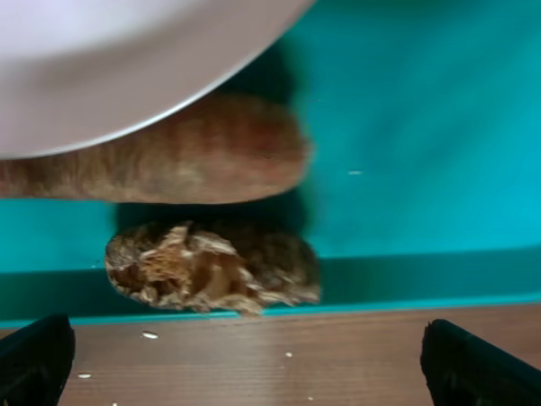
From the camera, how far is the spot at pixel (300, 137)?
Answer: 8.3 cm.
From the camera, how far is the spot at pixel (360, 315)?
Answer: 17.1 cm.
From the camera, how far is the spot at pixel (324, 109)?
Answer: 10.2 cm.
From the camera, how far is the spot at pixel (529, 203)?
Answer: 13.1 cm.
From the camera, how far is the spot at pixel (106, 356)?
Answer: 18.1 cm.
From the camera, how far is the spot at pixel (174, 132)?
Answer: 7.6 cm.
